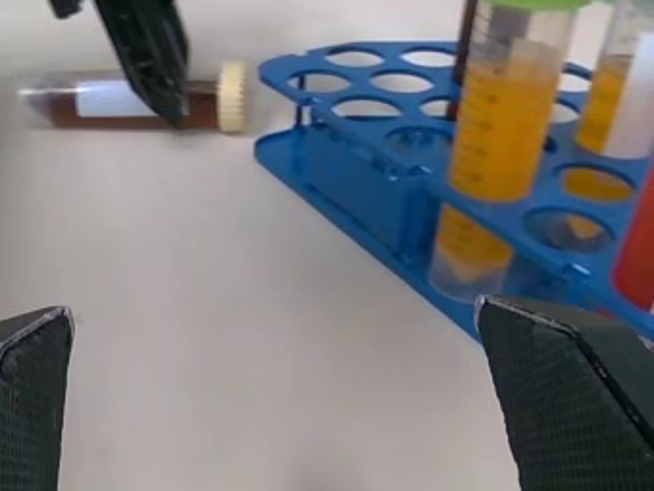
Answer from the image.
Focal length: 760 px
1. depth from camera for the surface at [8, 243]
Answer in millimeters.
Estimated at 277 mm.
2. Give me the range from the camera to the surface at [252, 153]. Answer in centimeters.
Estimated at 35.8 cm.
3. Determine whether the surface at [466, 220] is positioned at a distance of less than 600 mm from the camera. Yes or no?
yes
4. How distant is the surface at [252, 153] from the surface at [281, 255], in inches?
That's roughly 3.4 in.
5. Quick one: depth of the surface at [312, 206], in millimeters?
The depth is 324 mm.
